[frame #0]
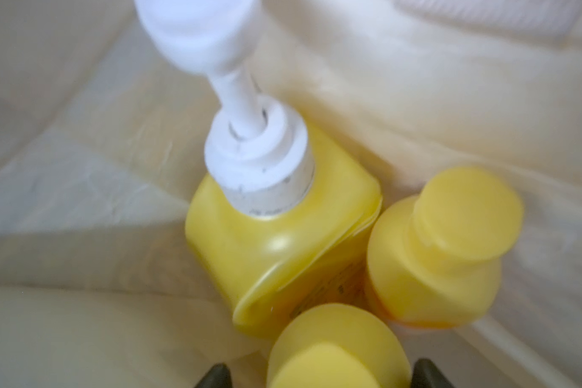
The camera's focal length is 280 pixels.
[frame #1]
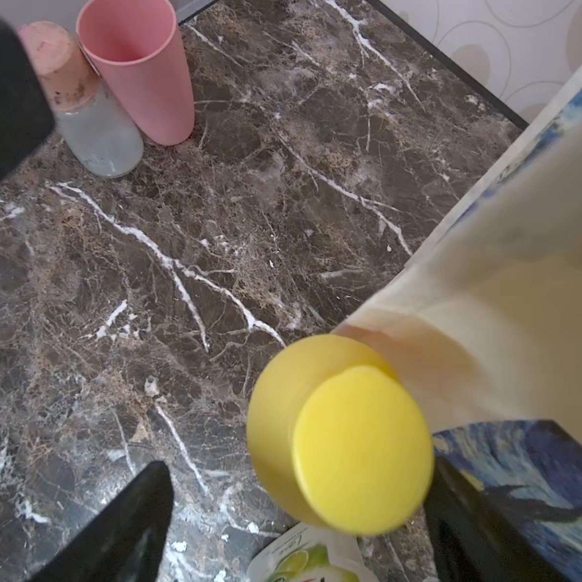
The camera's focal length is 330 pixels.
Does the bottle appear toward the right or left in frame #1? Left.
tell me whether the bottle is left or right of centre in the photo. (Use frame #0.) Right.
